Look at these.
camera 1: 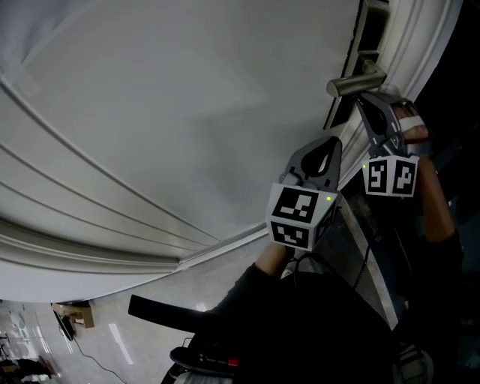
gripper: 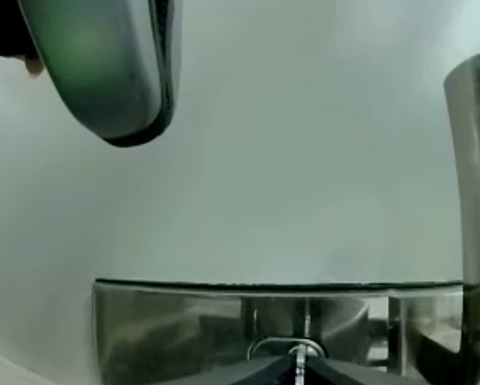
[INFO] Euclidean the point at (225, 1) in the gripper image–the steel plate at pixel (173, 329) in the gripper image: 256 millimetres
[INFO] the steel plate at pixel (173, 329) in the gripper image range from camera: 131 millimetres
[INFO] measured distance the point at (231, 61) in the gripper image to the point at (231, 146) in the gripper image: 70 millimetres
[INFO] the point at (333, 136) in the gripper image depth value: 144 millimetres
